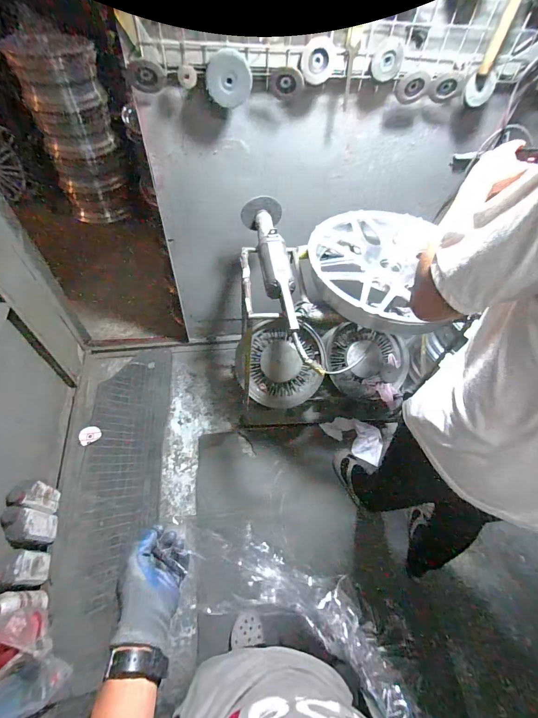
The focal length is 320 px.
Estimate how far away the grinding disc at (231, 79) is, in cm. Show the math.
Opposite edges: (228, 48), (228, 109)
Physical size ≈ 16.3 cm
Size in pixels = 109 − 48 = 61 px
Depth = focal length × physical size ÷ size in pixels = 320 × 16.3 ÷ 61 = 85.5 cm
